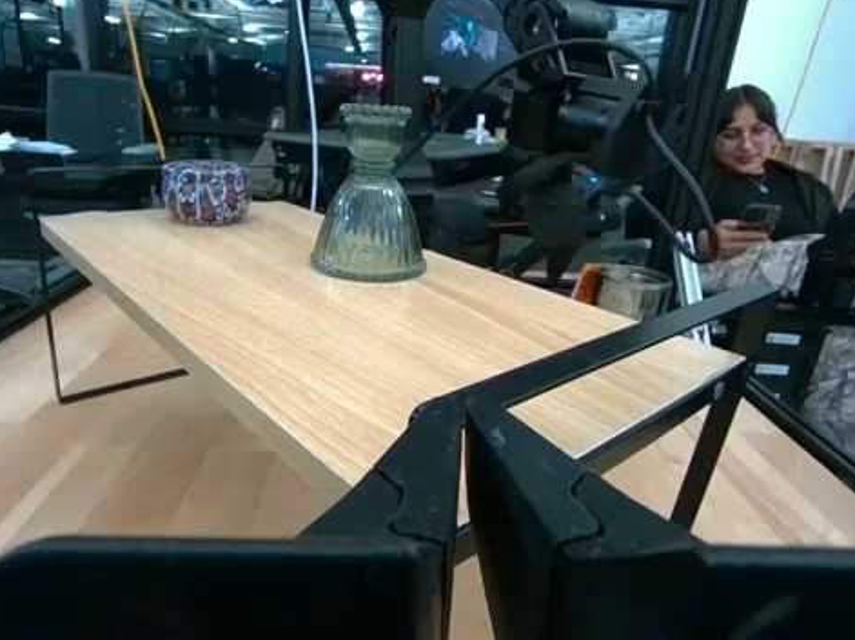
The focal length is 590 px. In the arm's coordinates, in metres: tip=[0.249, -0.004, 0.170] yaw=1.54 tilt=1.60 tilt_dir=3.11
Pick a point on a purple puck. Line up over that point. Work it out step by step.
Purple puck: pixel (204, 193)
Going straight down, the gripper lands: below the picture
Offset right in the picture ≈ -0.151 m
Offset up in the picture ≈ 0.317 m
Picture right, in the arm's axes = (cos(yaw), sin(yaw)) = (cos(1.54), sin(1.54)) = (0.031, 1.000)
Picture up, in the arm's axes = (-sin(yaw), cos(yaw)) = (-1.000, 0.031)
Move = offset right × picture right + offset up × picture up = -0.151 × (0.031, 1.000) + 0.317 × (-1.000, 0.031) = (-0.322, -0.141) m
New position = tip + move = (0.249, -0.004) + (-0.322, -0.141) = (-0.073, -0.145) m
Length of the move = √((-0.322)² + (-0.141)²) = 0.352 m
Lined up to begin with (within 0.02 m)? 0.352 ≥ 0.02, so no
